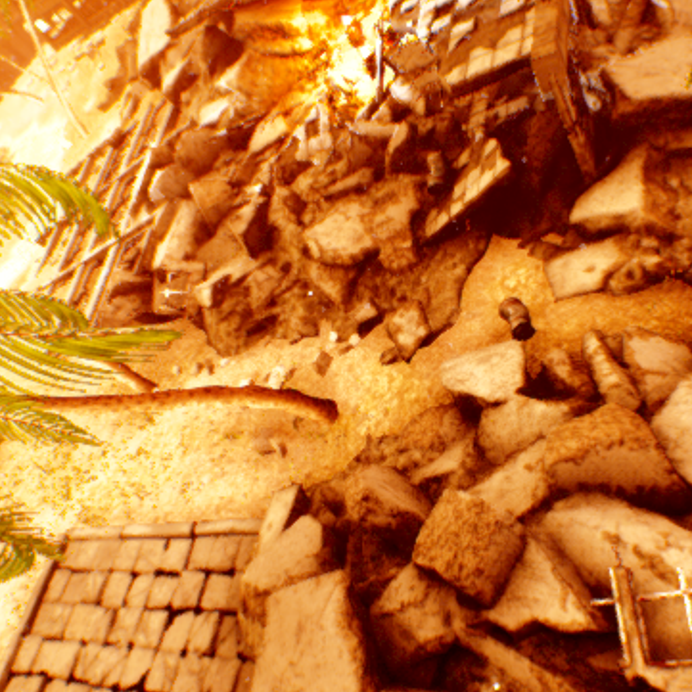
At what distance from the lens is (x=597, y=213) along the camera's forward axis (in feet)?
40.8

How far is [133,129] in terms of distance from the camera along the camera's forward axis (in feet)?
114

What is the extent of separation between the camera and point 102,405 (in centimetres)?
1188

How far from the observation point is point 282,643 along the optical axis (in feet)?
30.0

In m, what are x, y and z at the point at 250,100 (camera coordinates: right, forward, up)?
(-3.62, 25.25, 9.57)

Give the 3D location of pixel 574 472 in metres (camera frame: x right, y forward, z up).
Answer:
(3.31, 8.46, -1.84)

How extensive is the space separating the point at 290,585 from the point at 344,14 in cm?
2398

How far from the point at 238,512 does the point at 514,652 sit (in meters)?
8.51

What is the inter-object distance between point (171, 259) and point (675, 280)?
54.9ft

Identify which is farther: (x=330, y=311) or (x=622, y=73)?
(x=330, y=311)

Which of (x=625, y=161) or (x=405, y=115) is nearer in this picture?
(x=625, y=161)

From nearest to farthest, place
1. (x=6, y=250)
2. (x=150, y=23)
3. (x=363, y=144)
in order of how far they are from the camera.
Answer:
(x=363, y=144), (x=150, y=23), (x=6, y=250)

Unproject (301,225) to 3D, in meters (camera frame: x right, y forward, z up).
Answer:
(-1.13, 17.39, 3.29)

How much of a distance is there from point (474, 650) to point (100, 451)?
51.1 feet

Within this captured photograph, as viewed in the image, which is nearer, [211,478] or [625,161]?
[625,161]

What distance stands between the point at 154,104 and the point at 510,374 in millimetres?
30683

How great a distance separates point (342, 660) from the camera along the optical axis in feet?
27.6

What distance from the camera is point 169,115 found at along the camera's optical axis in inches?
1198

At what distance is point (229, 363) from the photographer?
1771 cm

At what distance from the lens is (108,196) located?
32115 millimetres

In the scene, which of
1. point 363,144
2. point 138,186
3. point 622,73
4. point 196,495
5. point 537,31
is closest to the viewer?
point 537,31

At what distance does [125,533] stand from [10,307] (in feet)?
26.1

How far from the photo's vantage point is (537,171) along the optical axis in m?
13.7
